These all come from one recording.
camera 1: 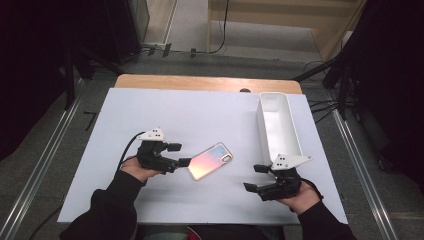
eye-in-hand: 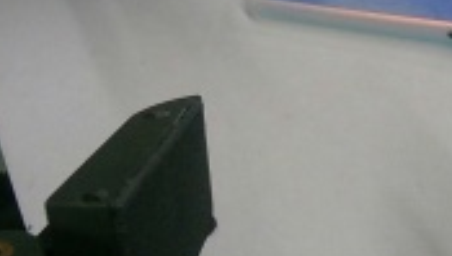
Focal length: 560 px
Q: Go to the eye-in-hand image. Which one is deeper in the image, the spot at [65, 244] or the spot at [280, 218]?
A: the spot at [280, 218]
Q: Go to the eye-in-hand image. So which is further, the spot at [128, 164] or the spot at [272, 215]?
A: the spot at [272, 215]
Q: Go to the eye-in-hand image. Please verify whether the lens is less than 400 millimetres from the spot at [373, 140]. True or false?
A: true
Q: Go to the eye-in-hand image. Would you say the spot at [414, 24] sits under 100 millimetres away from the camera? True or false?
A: false
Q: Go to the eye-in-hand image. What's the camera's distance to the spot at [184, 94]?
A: 239 millimetres
